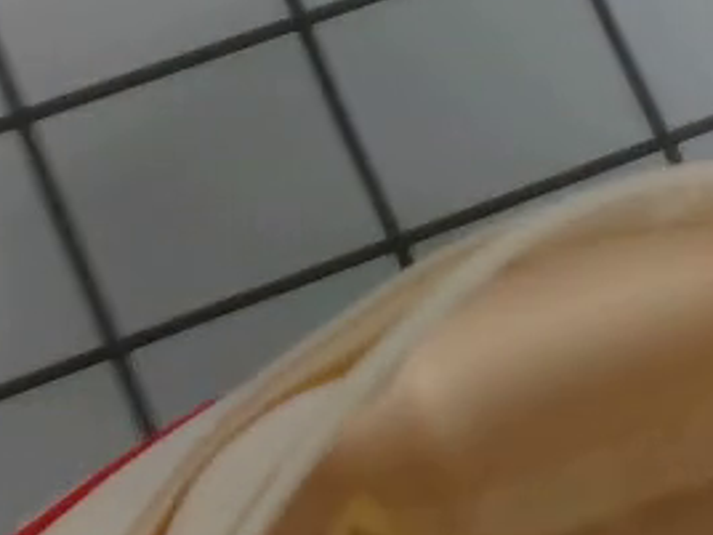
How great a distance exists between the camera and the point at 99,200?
0.307 m

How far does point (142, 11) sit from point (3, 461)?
0.305 ft

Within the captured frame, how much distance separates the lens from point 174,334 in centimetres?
30.1

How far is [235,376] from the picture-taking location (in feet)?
0.981

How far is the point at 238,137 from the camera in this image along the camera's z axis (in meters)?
0.314

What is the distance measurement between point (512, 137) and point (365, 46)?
0.034 m

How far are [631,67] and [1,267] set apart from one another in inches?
5.17

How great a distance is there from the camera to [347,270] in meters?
0.308

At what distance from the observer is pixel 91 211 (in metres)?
0.306

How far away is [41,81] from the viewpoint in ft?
1.024

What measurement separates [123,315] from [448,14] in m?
0.090

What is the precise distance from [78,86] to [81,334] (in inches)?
1.95

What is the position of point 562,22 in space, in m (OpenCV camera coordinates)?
(0.042, -0.049, 0.329)

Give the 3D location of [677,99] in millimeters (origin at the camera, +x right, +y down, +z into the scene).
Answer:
(64, -34, 327)

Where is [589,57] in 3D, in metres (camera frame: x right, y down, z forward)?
(0.047, -0.042, 0.328)

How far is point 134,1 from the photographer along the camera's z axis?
1.049ft

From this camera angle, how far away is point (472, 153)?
319 millimetres

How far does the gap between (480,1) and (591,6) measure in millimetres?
23
